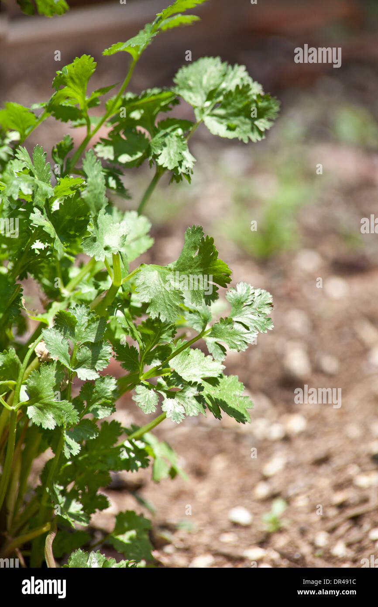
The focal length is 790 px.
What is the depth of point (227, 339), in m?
0.348
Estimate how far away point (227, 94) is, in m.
0.396
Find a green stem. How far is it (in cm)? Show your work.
Position in the image: (43, 505)
Opposite edges: (31, 566), (62, 430)
Apparent size = sqrt((62 - 31)^2 + (566 - 430)^2) = 139 px
Real size: about 6.8 cm
Distance = focal length * real size / apparent size = 790 * 6.8 / 139 = 38.6 cm
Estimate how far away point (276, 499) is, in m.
0.494
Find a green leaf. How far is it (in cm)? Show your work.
Position in the image: (225, 98)
Opposite edges: (180, 68), (269, 127)
Apparent size = sqrt((269 - 180)^2 + (127 - 68)^2) = 107 px
Real size: about 5.4 cm
Distance = focal length * real size / apparent size = 790 * 5.4 / 107 = 39.9 cm
